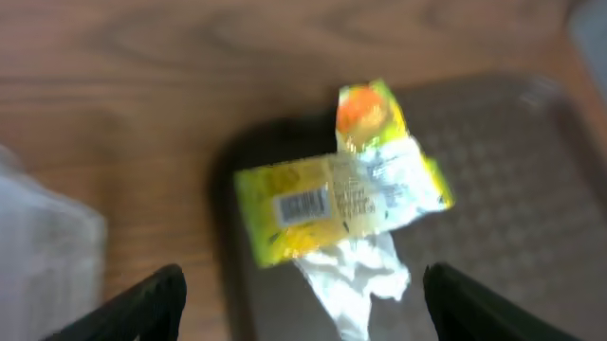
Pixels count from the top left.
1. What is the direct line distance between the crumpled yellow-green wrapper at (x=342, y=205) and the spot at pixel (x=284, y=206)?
roughly 34 millimeters
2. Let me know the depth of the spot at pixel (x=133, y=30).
Roughly 257 millimeters from the viewpoint.
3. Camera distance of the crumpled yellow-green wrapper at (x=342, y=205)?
Somewhere near 181 millimeters.
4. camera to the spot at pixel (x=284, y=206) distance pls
Roughly 177 millimeters from the viewpoint.
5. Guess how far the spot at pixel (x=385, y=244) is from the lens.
Roughly 213 millimeters.
